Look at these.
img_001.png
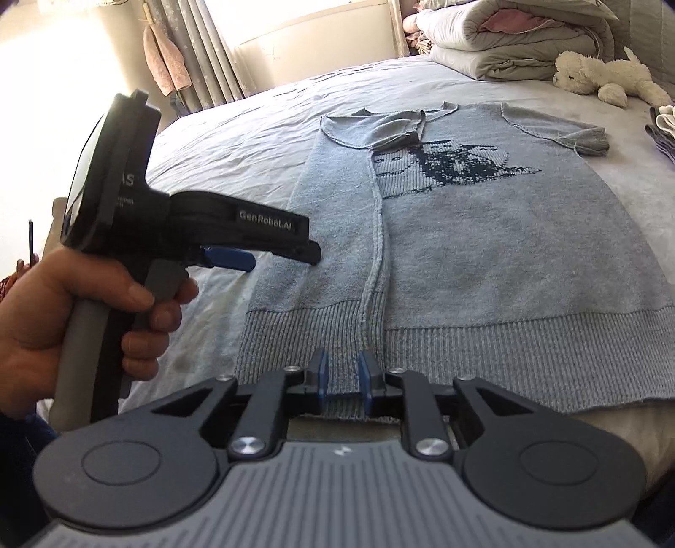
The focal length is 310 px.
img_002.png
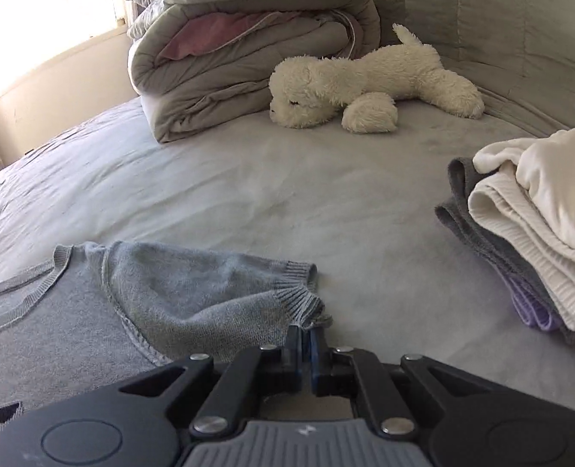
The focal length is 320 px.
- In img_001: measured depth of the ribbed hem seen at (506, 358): 15.2 cm
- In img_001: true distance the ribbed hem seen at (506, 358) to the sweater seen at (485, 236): 10.8 cm
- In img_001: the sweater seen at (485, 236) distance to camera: 22.5 cm
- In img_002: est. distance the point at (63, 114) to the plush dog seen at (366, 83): 232.2 cm
